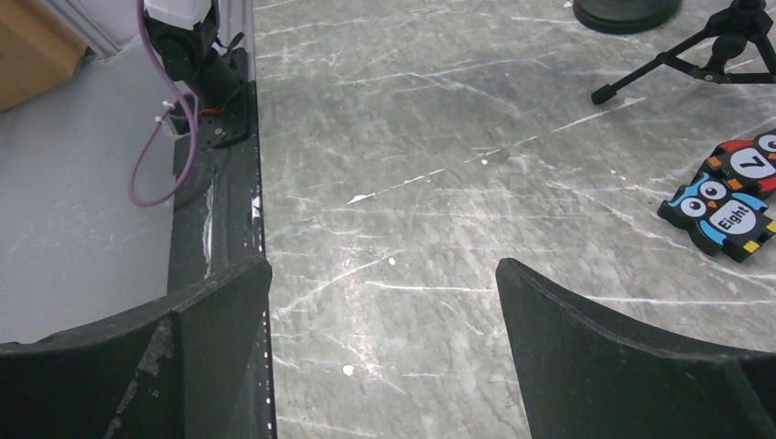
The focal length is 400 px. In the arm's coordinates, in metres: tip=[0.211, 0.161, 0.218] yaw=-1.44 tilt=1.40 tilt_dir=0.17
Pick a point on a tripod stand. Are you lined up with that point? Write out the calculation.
Tripod stand: at (739, 25)
Going straight down, the gripper lands at: (454, 366)
Error right in the image ~ 0.259 m
Error up in the image ~ 0.235 m
Image right, in the arm's axes = (cos(yaw), sin(yaw)) = (cos(-1.44), sin(-1.44)) = (0.130, -0.991)
Image up, in the arm's axes = (-sin(yaw), cos(yaw)) = (0.991, 0.130)
Move = error right * image right + error up * image up = 0.259 * (0.130, -0.991) + 0.235 * (0.991, 0.130) = (0.267, -0.226) m
New position = tip + move = (0.211, 0.161) + (0.267, -0.226) = (0.478, -0.065) m
Distance to move = sqrt(0.267**2 + (-0.226)**2) = 0.350 m
Lined up (within 0.02 m)? 0.350 >= 0.02, so no
